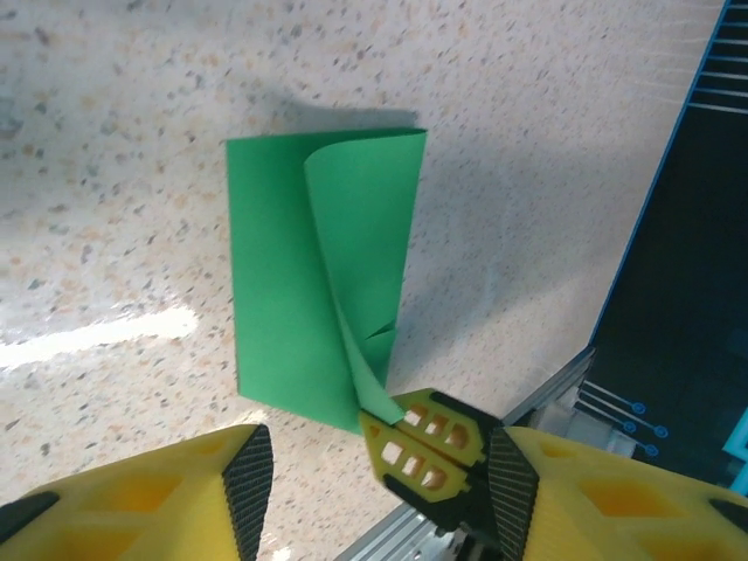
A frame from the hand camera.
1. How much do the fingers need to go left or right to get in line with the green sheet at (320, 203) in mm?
23 mm left
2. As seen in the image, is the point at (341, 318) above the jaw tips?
yes
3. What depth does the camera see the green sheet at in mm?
174 mm
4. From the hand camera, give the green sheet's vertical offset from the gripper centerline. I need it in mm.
20 mm up
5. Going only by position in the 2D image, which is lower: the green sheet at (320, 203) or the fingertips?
the fingertips
